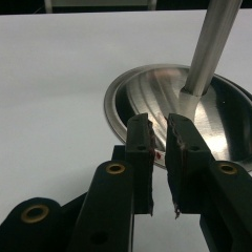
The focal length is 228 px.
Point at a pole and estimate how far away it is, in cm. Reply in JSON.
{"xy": [210, 47], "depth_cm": 15.3}
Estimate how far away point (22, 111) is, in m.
0.174
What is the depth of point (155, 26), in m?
0.337
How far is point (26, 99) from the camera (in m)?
0.185
